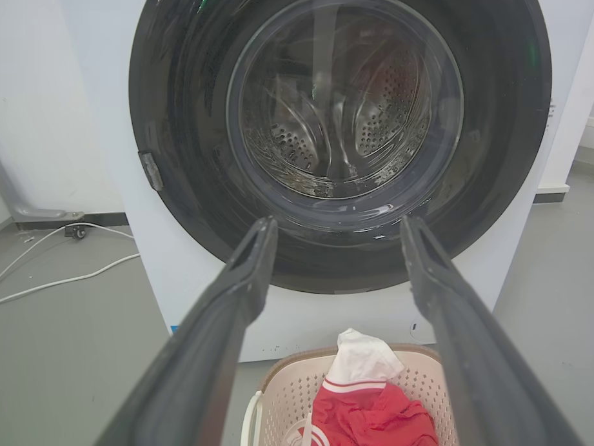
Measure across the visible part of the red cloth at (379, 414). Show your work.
True size ≈ 17.8 cm
Opposite edges: (313, 414), (428, 414)
Size in the image = 428 - 313 = 115 px
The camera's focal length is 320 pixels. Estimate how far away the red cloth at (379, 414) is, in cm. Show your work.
Depth = focal length * true size / size in the image = 320 * 17.8 / 115 = 49.5 cm
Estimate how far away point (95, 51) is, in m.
0.332
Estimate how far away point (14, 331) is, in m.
0.706
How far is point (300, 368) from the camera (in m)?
0.498
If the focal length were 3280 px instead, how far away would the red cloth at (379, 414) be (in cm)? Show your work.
Depth = focal length * true size / size in the image = 3280 * 17.8 / 115 = 507.7 cm
